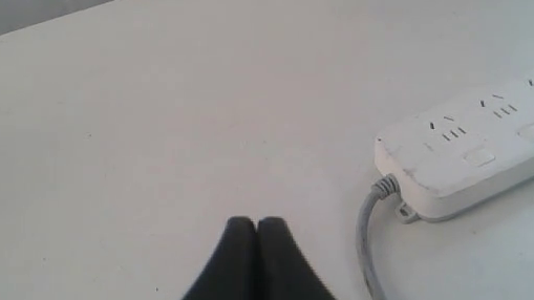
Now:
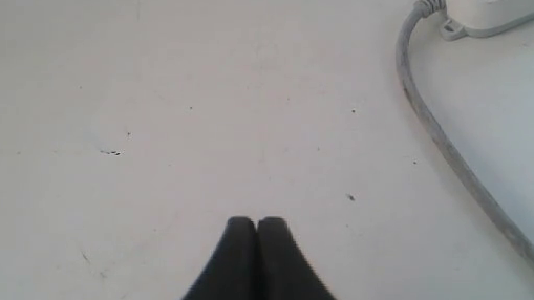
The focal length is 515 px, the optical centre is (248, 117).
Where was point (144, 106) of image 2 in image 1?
[109, 286]
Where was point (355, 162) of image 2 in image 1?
out of view
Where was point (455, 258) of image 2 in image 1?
out of view
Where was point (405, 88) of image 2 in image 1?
[366, 279]
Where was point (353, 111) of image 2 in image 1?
out of view
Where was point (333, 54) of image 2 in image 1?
[297, 231]
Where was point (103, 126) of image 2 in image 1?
out of view
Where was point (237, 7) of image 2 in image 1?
[204, 171]
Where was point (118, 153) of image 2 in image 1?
out of view
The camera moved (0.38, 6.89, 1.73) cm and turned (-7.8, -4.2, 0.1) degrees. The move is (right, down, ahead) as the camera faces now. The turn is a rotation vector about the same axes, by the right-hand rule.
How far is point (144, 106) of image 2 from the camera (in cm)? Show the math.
In image 1: (109, 286)
Lens distortion: small
With the camera's turn undone = (109, 286) rotated by (7.8, 4.2, -0.1) degrees = (153, 209)
Disparity in y = 209 - 106 = 103 px
Pixels from centre = 209 - 117 = 92 px
Depth = (focal length * move down - pixels from centre * move ahead) / disparity = (515 * 6.89 - 92 * 1.73) / 103 = (3548.35 - 159.16) / 103 = 3389.19 / 103 = 32.9 cm
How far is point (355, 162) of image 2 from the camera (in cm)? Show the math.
In image 1: out of view, so can't triangulate
Depth: about 26.6 cm
